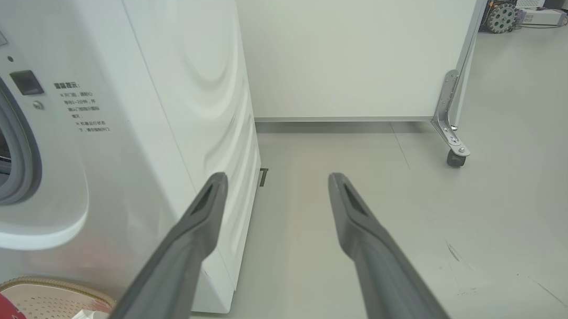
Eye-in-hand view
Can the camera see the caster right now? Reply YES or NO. YES
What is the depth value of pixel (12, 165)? 10.4 inches
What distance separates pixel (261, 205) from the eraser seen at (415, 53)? I can't see the eraser here.
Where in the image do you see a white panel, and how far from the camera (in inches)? (353, 47), 30.0 inches
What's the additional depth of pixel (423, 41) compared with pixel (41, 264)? 14.9 inches
